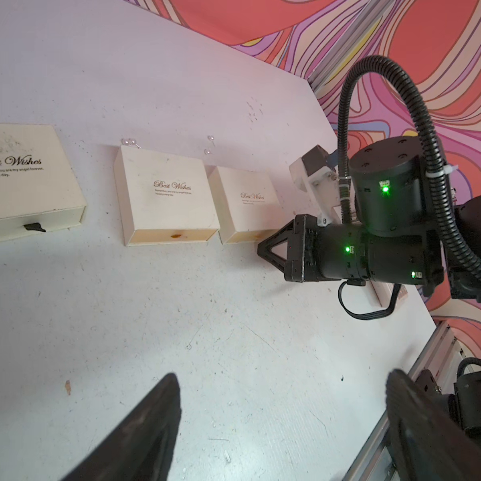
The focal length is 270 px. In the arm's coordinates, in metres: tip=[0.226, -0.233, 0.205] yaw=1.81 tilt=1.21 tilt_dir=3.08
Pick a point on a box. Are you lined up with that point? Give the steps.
Box: at (1, 171)
Spot straight below the gripper: (128, 421)
Gap right in the picture ≈ -0.144 m
Gap up in the picture ≈ 0.140 m
Picture right, in the arm's axes = (cos(yaw), sin(yaw)) = (cos(1.81), sin(1.81)) = (-0.237, 0.972)
Picture up, in the arm's axes = (-sin(yaw), cos(yaw)) = (-0.972, -0.237)
Move = gap right * picture right + gap up * picture up = -0.144 * (-0.237, 0.972) + 0.140 * (-0.972, -0.237) = (-0.102, -0.173) m
Target = tip + move = (0.226, -0.233) + (-0.102, -0.173) = (0.124, -0.406) m
Distance to move = sqrt((-0.102)^2 + (-0.173)^2) = 0.201 m
Lined up (within 0.02 m)? 0.201 >= 0.02, so no
